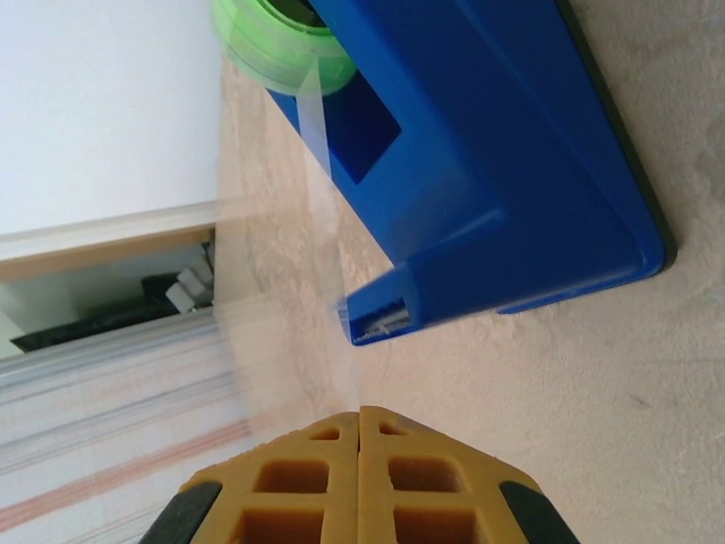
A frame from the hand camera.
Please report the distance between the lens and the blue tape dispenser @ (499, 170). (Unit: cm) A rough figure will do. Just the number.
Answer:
9
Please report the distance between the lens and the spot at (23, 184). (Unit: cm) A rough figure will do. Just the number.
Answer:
57
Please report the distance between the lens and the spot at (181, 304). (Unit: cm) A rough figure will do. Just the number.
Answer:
308
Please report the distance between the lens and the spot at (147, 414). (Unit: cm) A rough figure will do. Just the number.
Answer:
87
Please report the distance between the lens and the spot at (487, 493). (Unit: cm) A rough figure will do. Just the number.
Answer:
6
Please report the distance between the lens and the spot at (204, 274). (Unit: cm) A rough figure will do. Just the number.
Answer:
313
